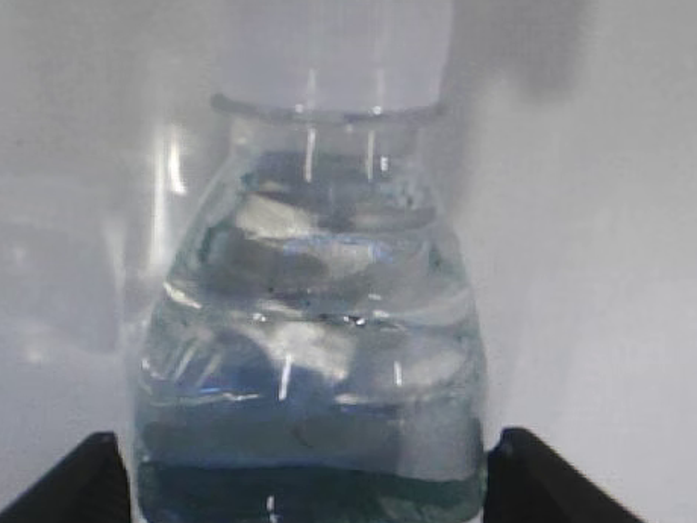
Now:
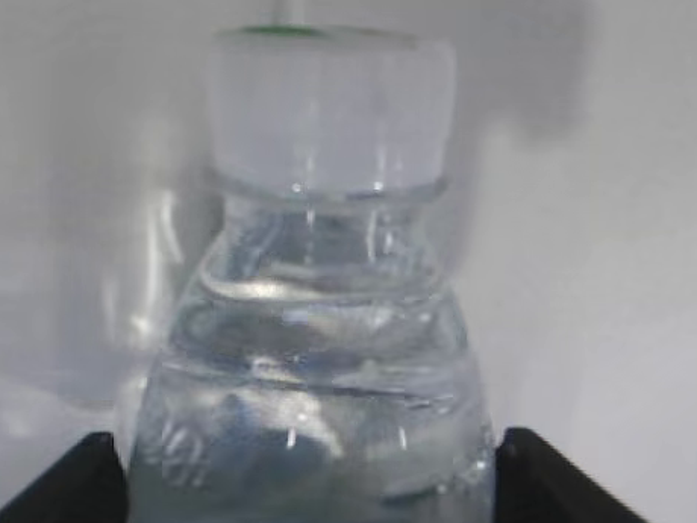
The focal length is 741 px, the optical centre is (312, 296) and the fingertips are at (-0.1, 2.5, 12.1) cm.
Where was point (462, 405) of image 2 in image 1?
[459, 340]
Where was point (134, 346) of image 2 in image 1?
[140, 286]
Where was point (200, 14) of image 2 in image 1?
out of view
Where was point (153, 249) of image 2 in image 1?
[161, 185]
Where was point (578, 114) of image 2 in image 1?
[577, 66]
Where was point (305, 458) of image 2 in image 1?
[305, 392]
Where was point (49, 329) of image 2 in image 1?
[61, 267]
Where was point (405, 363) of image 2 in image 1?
[403, 294]
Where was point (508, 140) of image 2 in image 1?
[509, 90]
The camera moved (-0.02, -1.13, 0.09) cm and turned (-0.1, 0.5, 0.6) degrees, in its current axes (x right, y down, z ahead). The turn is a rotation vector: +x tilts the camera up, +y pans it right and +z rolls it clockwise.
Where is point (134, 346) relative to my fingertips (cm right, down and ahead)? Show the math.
Match in image 1: (140, 286)
Lens distortion: small
With the camera's turn undone = (140, 286) rotated by (0.1, -0.5, -0.6) degrees = (133, 287)
Shift in y = 287 - 346 = -59 px
Pixels from centre = 287 - 296 = -9 px
Depth = (focal length × move down - pixels from centre × move ahead) / shift = (741 × (-1.13) - (-9) × 0.09) / (-59) = (-837.33 - (-0.81)) / (-59) = -836.52 / (-59) = 14.2 cm
Right of the camera = (x - centre x) × depth / focal length = (134 - 312) × 14.2 / 741 = -3.4 cm
Down from the camera = (y - centre y) × depth / focal length = (346 - 296) × 14.2 / 741 = 1.0 cm
From the fingertips = (right, down, depth) - fingertips = (-3.4, 1.0, 14.2) - (-0.1, 2.5, 12.1) = (-3.3, -1.5, 2.1) cm
Would closing now pinch that exact spot? no
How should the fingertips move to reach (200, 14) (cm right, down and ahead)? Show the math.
Match in image 1: out of view, so can't triangulate
Estimated depth ≈ 11.5 cm
Right of the camera = (x - centre x) × depth / focal length = (200 - 312) × 11.5 / 741 = -1.7 cm
Down from the camera = (y - centre y) × depth / focal length = (14 - 296) × 11.5 / 741 = -4.4 cm
From the fingertips = (right, down, depth) - fingertips = (-1.7, -4.4, 11.5) - (-0.1, 2.5, 12.1) = (-1.6, -6.9, -0.6) cm
Would closing now pinch that exact spot? no
